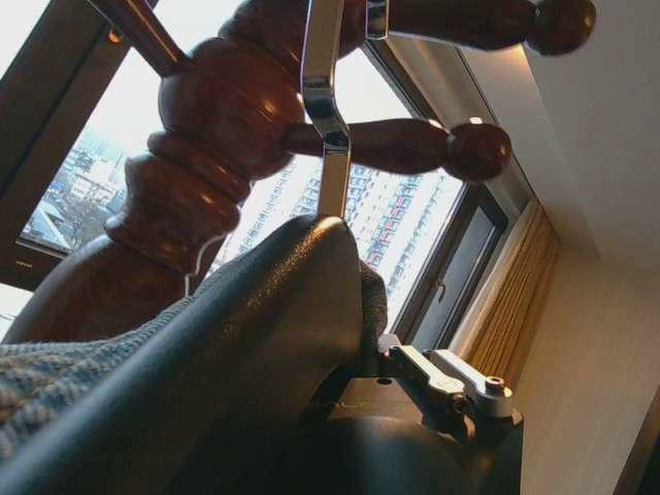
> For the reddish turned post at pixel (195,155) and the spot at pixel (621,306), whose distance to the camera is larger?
the spot at pixel (621,306)
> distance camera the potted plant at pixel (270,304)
This photo doesn't show any potted plant.
